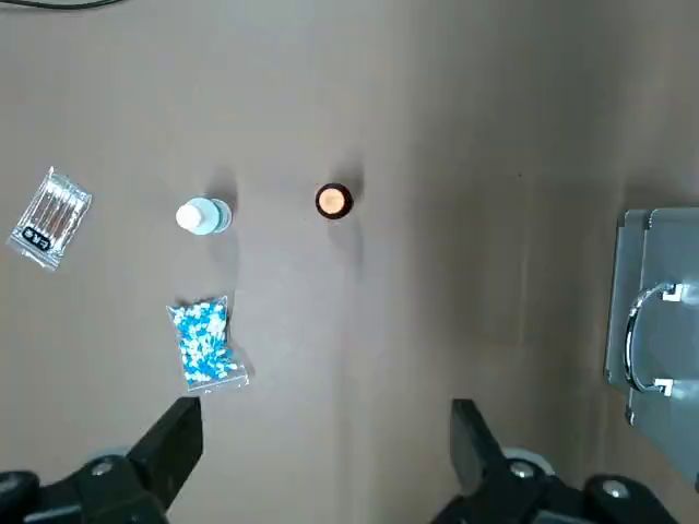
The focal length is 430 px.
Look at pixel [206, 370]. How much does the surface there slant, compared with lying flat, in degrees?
about 5°

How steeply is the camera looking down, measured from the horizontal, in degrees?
about 83°

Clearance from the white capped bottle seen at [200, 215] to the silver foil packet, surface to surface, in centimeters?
about 17.8 centimeters

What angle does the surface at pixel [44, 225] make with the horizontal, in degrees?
about 0°

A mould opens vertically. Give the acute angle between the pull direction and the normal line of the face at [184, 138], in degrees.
about 0°

